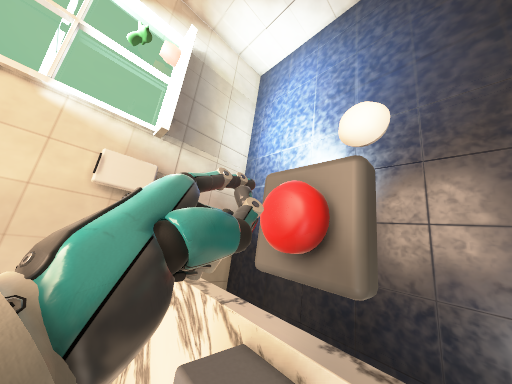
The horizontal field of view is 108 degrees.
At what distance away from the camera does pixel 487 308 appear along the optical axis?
0.64 metres

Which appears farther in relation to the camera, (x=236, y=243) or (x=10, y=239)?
(x=10, y=239)

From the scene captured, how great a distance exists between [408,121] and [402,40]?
0.56 meters

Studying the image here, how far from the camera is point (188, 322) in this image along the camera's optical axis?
34.3cm

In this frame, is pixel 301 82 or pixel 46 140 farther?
pixel 301 82

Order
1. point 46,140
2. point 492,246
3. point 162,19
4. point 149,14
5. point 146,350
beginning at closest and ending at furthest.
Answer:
point 146,350, point 492,246, point 46,140, point 149,14, point 162,19

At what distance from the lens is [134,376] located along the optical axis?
0.44m

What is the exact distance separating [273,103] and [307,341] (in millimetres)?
1971

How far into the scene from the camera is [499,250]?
65.9 centimetres

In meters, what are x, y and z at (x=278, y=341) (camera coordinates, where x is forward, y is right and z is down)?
(0.208, 0.025, 0.167)

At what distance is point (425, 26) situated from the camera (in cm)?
103.6

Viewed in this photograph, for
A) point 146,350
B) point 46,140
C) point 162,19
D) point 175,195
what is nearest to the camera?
point 175,195

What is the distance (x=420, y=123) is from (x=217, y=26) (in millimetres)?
1873

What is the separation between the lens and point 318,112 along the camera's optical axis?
1421 millimetres

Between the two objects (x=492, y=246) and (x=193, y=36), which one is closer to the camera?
(x=492, y=246)

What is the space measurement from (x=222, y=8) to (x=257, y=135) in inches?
42.76

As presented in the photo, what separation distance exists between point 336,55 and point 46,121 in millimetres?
1917

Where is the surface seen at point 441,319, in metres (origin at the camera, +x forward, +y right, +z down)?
(0.711, 0.710, 0.488)

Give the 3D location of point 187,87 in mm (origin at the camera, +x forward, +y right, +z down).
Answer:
(1544, -569, -868)

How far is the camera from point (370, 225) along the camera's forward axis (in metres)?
0.15

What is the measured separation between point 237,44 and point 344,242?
7.615 ft

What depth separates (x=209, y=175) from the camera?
0.10m

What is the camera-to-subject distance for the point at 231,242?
6.8 cm
